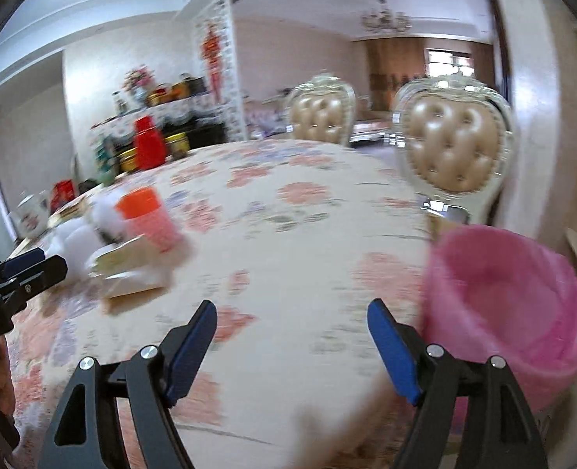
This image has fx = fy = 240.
- How much distance separates the camera from pixel (327, 290)?
- 216 millimeters
- Would you say pixel (158, 173) or pixel (161, 91) is farther from the camera?
- pixel (161, 91)
- Could you estimate how far pixel (446, 330) is from the camera?
- 151 millimeters
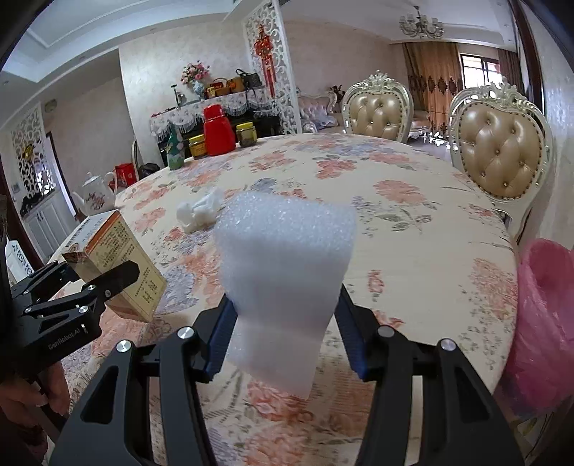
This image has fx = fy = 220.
- How much distance separates the camera from pixel (156, 270)?
- 187 millimeters
- Would you say pixel (363, 54) or pixel (258, 51) is farther from the camera?
- pixel (363, 54)
- Could you estimate how far pixel (467, 190) is from the camera?
- 338 millimeters
